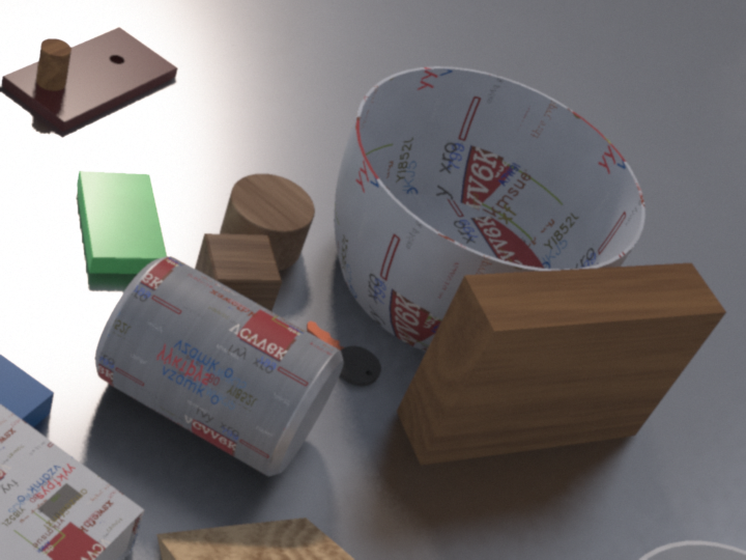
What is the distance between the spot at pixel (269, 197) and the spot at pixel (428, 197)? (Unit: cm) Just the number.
14.0
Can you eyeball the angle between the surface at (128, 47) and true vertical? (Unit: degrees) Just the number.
90
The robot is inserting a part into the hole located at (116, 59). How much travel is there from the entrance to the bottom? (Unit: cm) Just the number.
0.5
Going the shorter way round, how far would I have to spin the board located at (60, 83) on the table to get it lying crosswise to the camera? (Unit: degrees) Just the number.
55
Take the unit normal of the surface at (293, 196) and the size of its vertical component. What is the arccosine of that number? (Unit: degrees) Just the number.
0
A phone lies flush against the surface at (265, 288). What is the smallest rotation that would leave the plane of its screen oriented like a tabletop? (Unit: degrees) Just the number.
90
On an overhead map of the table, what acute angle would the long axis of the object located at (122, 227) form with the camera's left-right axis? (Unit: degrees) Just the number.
74
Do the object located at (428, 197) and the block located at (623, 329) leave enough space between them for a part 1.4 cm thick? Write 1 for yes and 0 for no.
0
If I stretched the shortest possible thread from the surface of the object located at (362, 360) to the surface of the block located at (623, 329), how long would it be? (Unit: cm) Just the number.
2.2
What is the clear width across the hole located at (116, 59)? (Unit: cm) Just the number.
1.1
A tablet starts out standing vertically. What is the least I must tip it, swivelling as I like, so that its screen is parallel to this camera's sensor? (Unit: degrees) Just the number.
42
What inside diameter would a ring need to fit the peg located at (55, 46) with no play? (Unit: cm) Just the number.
2.0
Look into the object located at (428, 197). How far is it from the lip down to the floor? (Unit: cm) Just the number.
9.5
